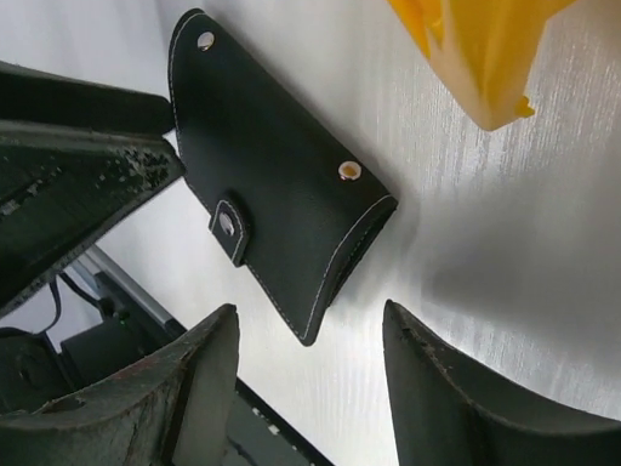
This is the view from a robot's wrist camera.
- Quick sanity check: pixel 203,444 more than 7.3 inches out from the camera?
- no
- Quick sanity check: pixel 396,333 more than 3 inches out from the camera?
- yes
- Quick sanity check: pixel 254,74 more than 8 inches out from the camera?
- no
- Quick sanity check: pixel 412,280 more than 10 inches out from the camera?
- no
